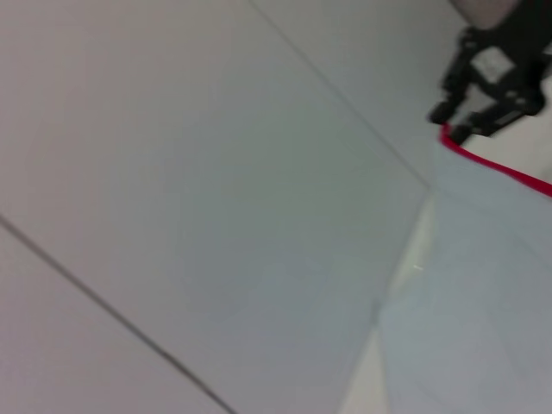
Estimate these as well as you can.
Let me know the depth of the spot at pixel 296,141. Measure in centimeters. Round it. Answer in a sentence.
From the viewpoint of this photo, the spot at pixel 296,141 is 55 centimeters away.
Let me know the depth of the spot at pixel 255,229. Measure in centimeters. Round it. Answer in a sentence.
From the viewpoint of this photo, the spot at pixel 255,229 is 50 centimeters away.
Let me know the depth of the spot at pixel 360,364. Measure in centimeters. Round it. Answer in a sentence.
From the viewpoint of this photo, the spot at pixel 360,364 is 53 centimeters away.
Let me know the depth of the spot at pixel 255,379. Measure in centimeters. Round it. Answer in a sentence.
From the viewpoint of this photo, the spot at pixel 255,379 is 46 centimeters away.
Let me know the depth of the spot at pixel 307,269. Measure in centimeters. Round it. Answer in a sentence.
From the viewpoint of this photo, the spot at pixel 307,269 is 52 centimeters away.
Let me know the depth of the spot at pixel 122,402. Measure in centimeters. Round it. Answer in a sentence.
From the viewpoint of this photo, the spot at pixel 122,402 is 40 centimeters away.
